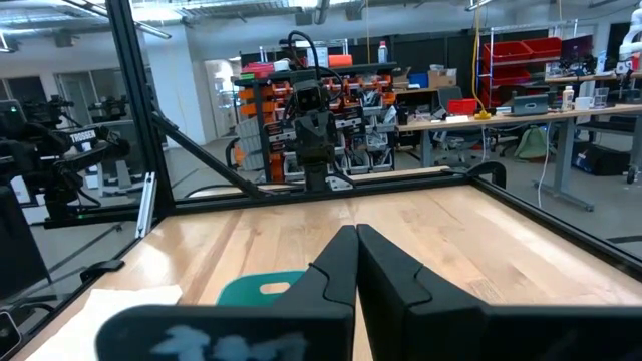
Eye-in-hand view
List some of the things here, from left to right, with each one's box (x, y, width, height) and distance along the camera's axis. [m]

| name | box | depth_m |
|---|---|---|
| wooden desk | [14, 186, 628, 174] | 0.463 |
| white paper sheet | [27, 285, 155, 76] | 0.356 |
| black tool rack | [234, 62, 163, 120] | 2.429 |
| wooden desk | [397, 104, 245, 108] | 2.846 |
| cardboard box | [427, 69, 30, 20] | 3.587 |
| office chair | [435, 86, 48, 79] | 3.579 |
| red storage bin | [448, 99, 29, 16] | 2.580 |
| red storage bin | [480, 89, 22, 18] | 3.685 |
| red storage bin | [482, 67, 49, 21] | 3.674 |
| red storage bin | [484, 41, 48, 25] | 3.621 |
| office chair | [491, 85, 36, 72] | 3.673 |
| laptop | [511, 94, 38, 22] | 2.316 |
| green backpack | [514, 126, 33, 34] | 3.632 |
| red storage bin | [523, 37, 39, 22] | 3.599 |
| white bottle | [562, 86, 12, 25] | 2.436 |

